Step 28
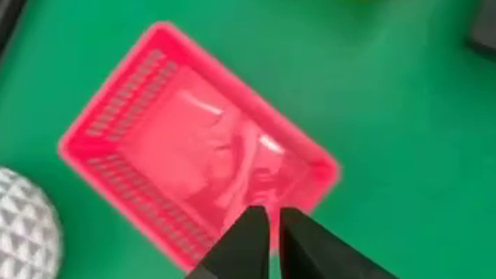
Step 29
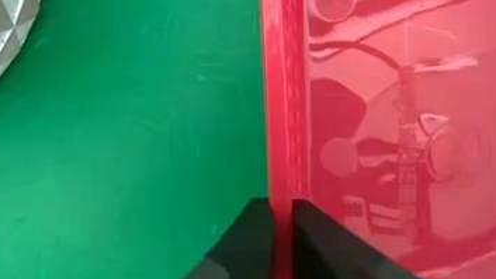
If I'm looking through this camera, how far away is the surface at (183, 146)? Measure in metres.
Approximately 0.15 m
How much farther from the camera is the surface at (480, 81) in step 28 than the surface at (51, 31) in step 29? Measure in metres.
0.17 m
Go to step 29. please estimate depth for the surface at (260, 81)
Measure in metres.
Approximately 0.15 m
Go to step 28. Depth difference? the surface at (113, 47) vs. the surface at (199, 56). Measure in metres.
Approximately 0.07 m
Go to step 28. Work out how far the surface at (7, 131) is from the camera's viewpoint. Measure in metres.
Approximately 0.36 m
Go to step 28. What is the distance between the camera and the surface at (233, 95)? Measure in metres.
Approximately 0.31 m
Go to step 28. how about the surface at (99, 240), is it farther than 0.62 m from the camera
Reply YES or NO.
NO
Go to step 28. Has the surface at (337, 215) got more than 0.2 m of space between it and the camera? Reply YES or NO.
YES
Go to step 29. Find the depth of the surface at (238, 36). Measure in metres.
Approximately 0.14 m
